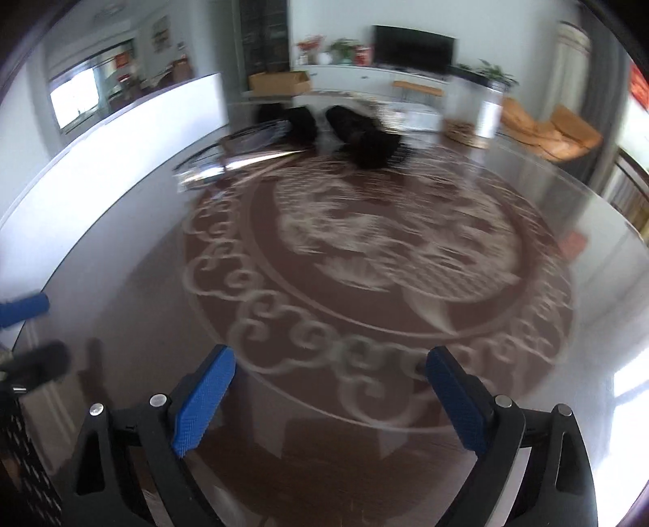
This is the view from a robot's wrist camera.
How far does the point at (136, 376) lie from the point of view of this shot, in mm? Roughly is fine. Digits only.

108

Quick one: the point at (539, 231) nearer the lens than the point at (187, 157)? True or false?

true

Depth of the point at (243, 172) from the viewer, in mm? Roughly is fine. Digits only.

233

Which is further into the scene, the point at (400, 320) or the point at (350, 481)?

point at (400, 320)

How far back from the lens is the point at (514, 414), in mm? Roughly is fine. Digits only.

56

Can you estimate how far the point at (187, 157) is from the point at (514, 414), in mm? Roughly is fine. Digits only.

398

